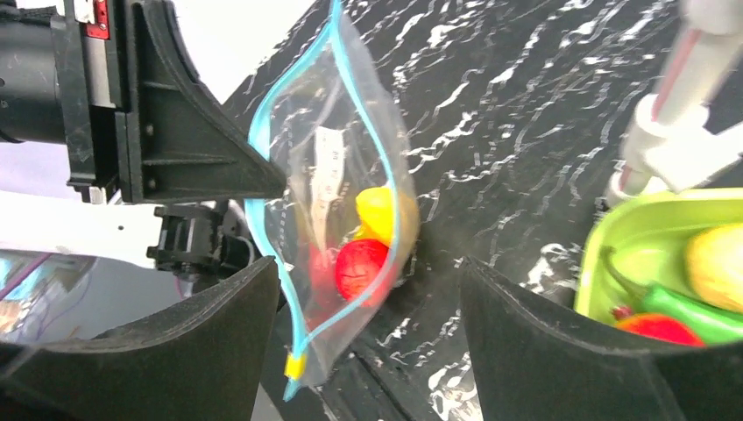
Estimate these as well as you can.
fingertip-to-yellow fruit near (716,246) lateral offset - right 11.0 inches
the yellow fruit near (716,246) forward offset from the fingertips along the approach axis - 3.5 inches
gripper tip distance to the red fruit near (651,324) - 11.0 inches
